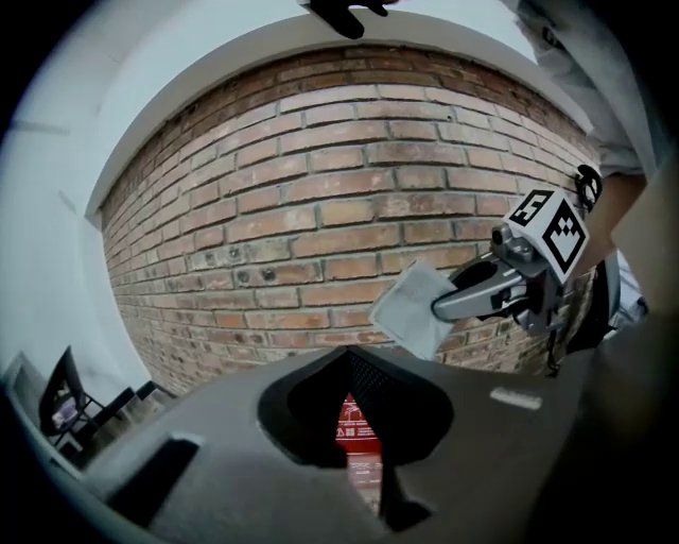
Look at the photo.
range to the point at 452,200 - 0.30 m.
the point at 224,321 depth (from camera) - 0.40 m.
depth at the point at 343,186 - 0.31 m.
